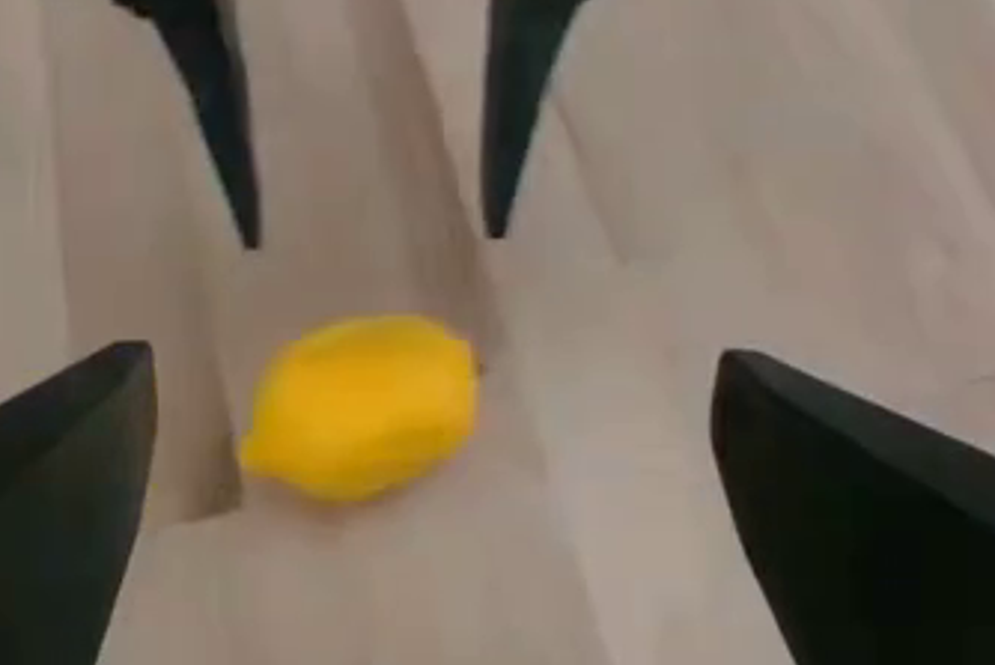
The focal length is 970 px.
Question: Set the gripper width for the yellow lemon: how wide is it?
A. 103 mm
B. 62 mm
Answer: B

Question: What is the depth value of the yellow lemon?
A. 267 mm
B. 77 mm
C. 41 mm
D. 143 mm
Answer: A

